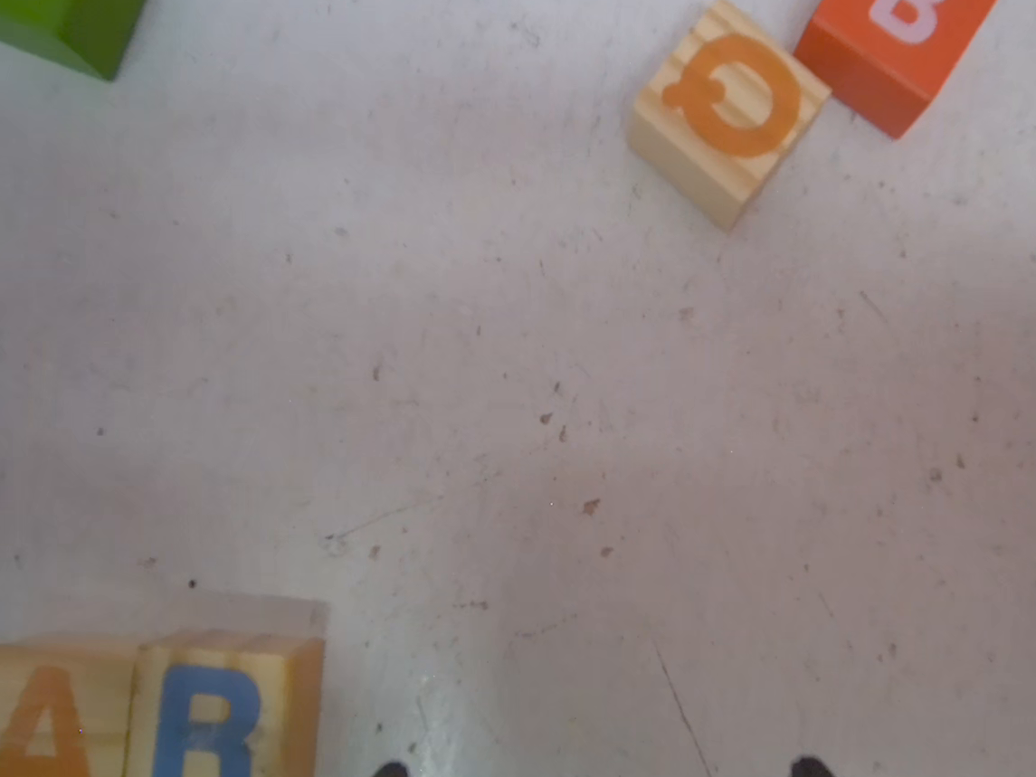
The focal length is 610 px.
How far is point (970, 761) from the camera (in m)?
0.132
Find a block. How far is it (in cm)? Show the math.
Position in the image: (729, 104)
Edge pixels: (663, 65), (782, 160)
Apparent size = √((782 - 663)² + (160 - 65)²) = 152 px
Actual size ≈ 3.1 cm
Distance from the camera = focal length · actual size / apparent size = 610 · 3.1 / 152 = 12.4 cm
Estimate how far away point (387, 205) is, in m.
0.137
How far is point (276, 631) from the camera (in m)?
0.132
